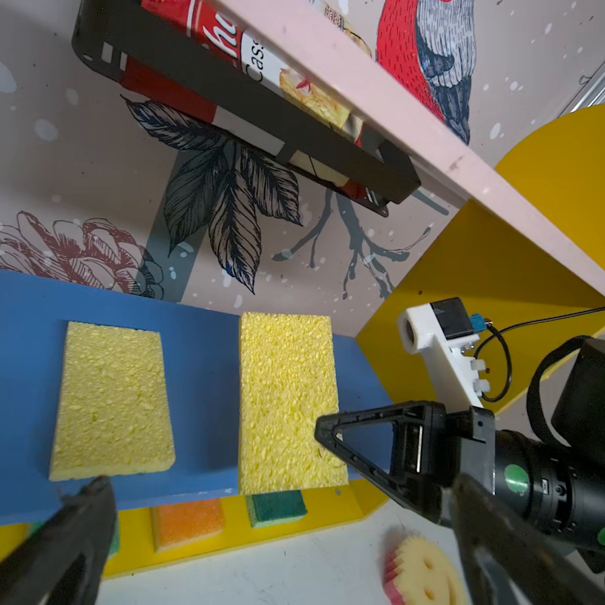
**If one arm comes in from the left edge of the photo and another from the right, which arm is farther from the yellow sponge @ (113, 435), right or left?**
Right.

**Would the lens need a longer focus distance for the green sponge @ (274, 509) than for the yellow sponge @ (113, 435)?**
Yes.

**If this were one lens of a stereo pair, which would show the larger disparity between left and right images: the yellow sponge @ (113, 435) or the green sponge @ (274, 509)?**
The yellow sponge.

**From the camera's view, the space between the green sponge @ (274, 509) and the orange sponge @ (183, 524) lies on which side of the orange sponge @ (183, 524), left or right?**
Right.

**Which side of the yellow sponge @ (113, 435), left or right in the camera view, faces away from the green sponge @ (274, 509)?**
Left.

